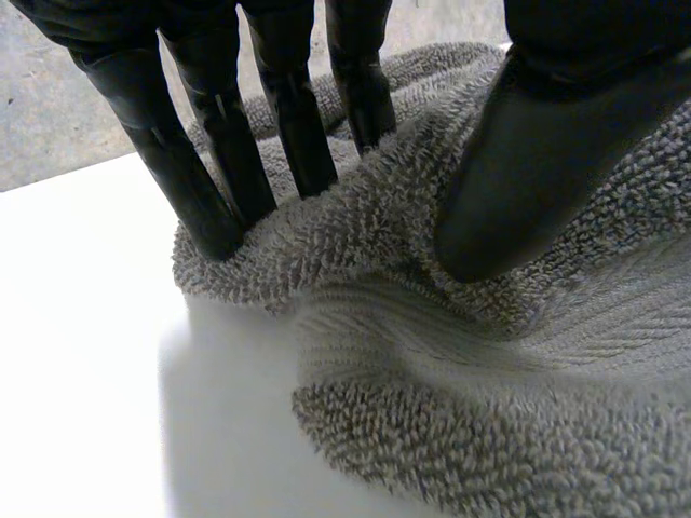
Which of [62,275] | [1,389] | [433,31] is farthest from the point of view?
[433,31]

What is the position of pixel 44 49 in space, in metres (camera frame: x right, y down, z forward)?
(-0.370, -0.262, 0.516)

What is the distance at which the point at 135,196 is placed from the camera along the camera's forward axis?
361 mm

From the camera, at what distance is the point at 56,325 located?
194 millimetres

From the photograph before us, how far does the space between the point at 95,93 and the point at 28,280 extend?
412 millimetres

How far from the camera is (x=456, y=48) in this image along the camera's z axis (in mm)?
227

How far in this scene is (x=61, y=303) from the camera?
21.1cm

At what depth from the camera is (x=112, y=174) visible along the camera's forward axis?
0.48 meters

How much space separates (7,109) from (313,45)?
0.42 m

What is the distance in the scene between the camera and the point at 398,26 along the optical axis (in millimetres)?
719

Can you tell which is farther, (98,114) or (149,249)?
(98,114)

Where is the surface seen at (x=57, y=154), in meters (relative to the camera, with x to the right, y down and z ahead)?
(-0.386, -0.144, 0.562)

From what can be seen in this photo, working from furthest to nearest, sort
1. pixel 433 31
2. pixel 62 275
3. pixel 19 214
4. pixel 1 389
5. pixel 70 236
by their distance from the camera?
pixel 433 31 > pixel 19 214 > pixel 70 236 > pixel 62 275 > pixel 1 389

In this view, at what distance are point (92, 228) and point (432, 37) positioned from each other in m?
0.68

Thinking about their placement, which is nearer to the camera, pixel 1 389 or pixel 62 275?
pixel 1 389

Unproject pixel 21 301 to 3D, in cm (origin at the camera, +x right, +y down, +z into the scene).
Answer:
(-17.4, 2.1, 22.4)

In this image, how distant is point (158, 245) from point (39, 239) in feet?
0.46

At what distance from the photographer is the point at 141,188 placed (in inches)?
15.05

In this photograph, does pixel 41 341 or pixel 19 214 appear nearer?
pixel 41 341

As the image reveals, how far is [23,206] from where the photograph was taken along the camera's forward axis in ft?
1.43

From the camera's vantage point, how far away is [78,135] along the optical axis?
56.4cm

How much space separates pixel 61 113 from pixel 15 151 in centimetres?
7.4

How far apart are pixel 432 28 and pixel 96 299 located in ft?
2.45
